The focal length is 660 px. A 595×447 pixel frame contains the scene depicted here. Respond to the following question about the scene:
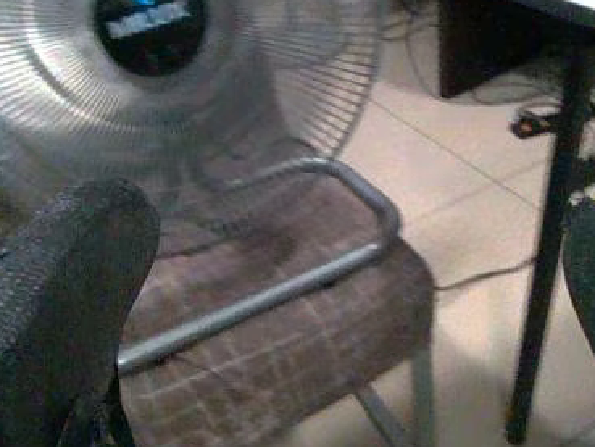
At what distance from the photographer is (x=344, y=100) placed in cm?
64.6

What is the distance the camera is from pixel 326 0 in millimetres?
567

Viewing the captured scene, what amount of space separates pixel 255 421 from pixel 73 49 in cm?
37.0

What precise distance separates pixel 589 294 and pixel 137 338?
58.2cm

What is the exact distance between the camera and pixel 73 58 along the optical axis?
51.9cm

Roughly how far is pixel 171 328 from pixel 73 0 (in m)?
0.31

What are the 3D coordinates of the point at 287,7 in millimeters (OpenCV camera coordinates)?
(-9, -189, 561)

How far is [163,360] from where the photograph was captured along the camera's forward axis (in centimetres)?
61.8

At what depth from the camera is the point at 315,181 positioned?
72.8 centimetres

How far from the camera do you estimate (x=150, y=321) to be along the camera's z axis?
0.65 meters

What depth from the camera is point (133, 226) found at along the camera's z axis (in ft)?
0.30

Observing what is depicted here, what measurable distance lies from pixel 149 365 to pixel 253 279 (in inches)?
5.00

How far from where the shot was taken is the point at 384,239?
2.176ft

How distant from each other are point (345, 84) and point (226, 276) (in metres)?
0.23

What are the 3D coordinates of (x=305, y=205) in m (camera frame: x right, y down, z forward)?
(0.009, -0.021, 0.729)

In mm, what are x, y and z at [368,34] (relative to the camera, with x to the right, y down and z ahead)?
(66, -176, 600)

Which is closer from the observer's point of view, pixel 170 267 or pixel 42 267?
pixel 42 267

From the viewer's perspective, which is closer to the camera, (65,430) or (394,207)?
(65,430)

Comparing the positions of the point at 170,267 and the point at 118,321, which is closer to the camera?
the point at 118,321

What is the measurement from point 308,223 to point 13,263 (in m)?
0.64

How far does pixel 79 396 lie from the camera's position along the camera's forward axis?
7.7cm
